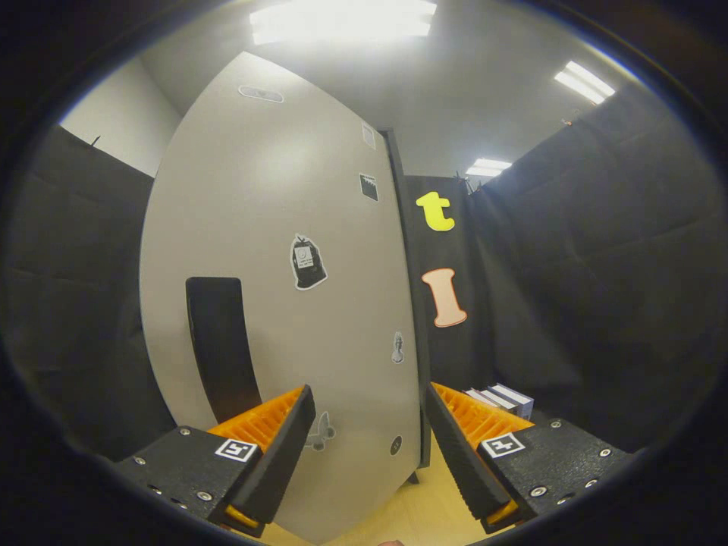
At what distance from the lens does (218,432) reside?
7.2cm

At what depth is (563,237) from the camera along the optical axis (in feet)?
2.833

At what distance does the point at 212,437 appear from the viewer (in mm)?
63

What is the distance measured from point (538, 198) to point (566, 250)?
360 mm

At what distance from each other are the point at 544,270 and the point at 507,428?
123.1 cm

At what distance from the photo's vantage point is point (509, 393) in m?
0.516

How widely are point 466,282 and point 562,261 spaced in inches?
25.12

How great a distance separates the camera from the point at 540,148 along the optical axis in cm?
91.5

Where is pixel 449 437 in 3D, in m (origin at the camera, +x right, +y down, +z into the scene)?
(0.039, 0.087, 0.085)

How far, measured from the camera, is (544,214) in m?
0.970

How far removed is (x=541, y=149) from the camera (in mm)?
910

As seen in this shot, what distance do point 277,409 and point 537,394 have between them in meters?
1.341

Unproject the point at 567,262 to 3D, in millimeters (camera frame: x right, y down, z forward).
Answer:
(912, -70, 842)

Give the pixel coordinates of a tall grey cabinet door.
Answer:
(274,250)

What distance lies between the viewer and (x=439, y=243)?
1543mm
